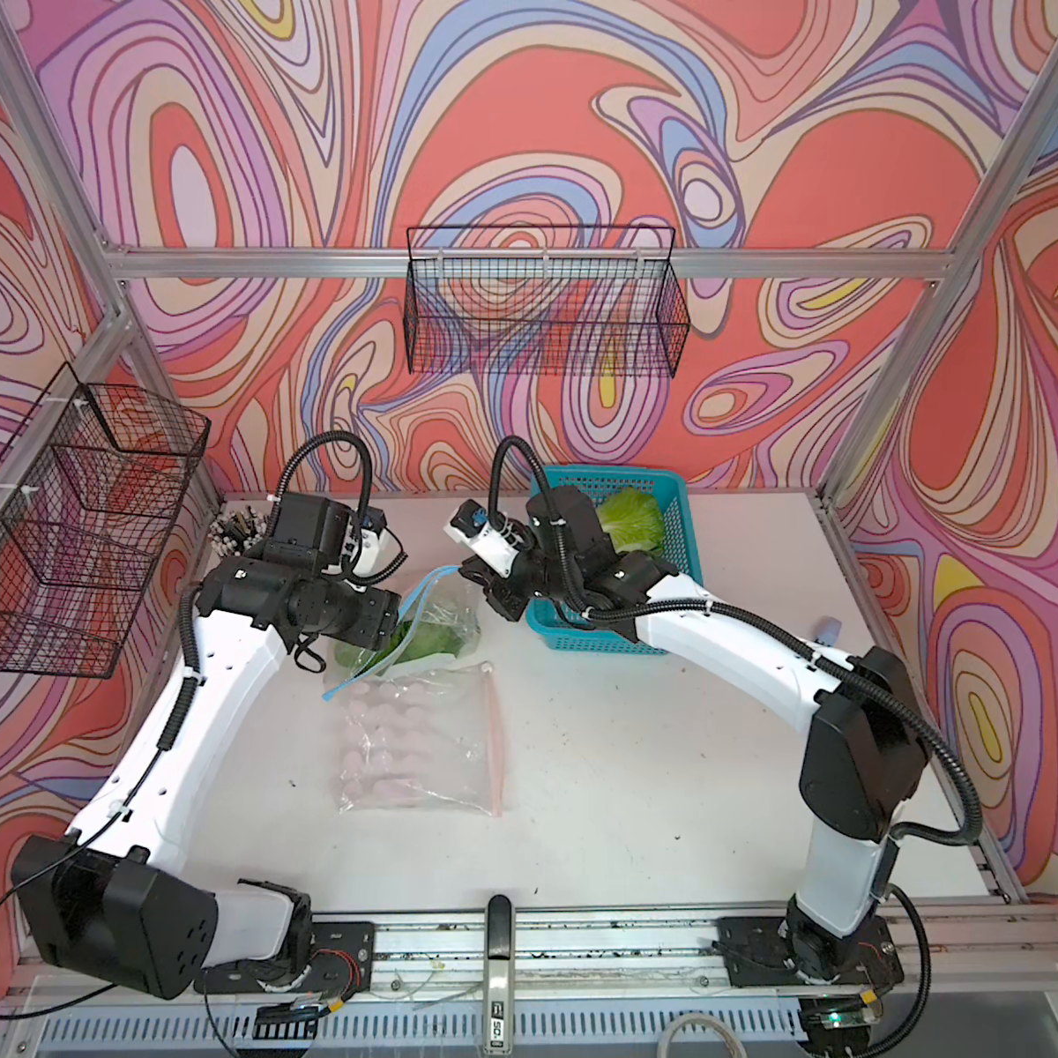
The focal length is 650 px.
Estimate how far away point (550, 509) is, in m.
0.627
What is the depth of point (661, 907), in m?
0.800
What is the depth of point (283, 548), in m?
0.582
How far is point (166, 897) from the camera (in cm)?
39.6
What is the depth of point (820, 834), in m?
0.573
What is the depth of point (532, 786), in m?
0.884
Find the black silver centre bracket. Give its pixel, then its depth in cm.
(498, 908), 73.2 cm
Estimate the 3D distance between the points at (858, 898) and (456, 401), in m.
0.878
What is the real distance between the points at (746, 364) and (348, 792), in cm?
89.7
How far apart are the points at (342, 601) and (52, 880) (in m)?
0.318
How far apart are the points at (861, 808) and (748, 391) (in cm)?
79.8
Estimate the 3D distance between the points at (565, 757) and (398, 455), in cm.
62.0
